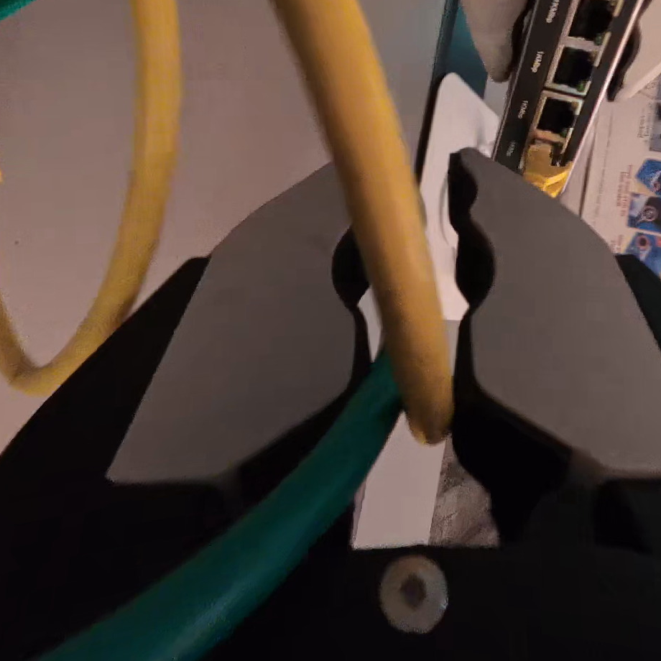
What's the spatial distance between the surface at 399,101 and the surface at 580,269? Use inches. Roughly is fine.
15 inches

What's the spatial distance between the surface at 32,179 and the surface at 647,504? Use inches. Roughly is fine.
10 inches

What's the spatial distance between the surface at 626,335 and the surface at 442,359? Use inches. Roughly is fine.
1 inch

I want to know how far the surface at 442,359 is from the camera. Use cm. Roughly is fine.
7 centimetres

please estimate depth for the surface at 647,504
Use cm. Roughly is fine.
6 centimetres

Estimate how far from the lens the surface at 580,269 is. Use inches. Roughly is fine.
3 inches

